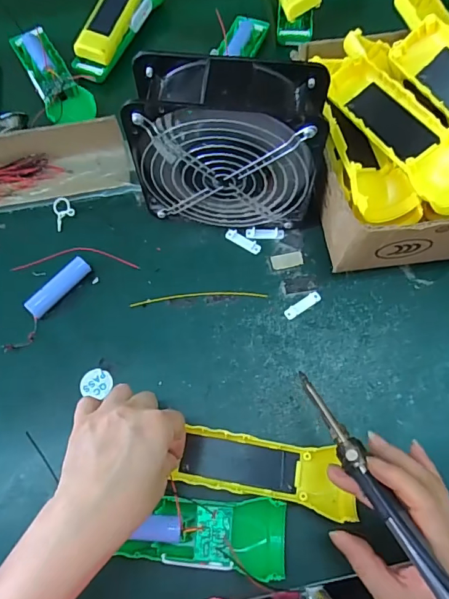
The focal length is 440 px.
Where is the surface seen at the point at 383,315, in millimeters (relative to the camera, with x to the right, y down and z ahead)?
(146, 14, 407)

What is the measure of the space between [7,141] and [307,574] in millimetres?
472

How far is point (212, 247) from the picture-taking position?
0.435 meters

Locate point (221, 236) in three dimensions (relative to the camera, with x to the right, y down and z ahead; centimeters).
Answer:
(-0.3, -6.2, 43.9)

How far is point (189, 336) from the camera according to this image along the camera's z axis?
40.1cm

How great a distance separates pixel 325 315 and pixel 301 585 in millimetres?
215

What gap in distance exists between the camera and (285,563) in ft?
1.073

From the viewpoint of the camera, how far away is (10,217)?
45.3 centimetres

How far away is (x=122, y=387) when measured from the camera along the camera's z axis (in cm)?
33.5

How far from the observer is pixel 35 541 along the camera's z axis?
24.5cm

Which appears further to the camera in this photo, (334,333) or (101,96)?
(101,96)

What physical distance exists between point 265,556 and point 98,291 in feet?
0.870

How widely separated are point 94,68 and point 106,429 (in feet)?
1.441

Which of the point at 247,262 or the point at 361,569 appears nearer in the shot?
the point at 361,569

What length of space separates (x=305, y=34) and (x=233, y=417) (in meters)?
0.473

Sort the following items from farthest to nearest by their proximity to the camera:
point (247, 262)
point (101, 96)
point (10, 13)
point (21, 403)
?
point (10, 13) → point (101, 96) → point (247, 262) → point (21, 403)

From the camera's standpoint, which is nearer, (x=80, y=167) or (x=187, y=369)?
(x=187, y=369)

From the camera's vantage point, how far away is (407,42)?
0.366 m

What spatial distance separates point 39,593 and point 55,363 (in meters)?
0.197

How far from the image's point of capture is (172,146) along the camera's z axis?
34.2 centimetres

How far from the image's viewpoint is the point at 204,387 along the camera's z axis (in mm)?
383

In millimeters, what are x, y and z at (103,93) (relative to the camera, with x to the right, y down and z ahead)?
(-146, -248, 535)

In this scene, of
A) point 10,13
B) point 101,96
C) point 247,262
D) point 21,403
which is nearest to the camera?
point 21,403
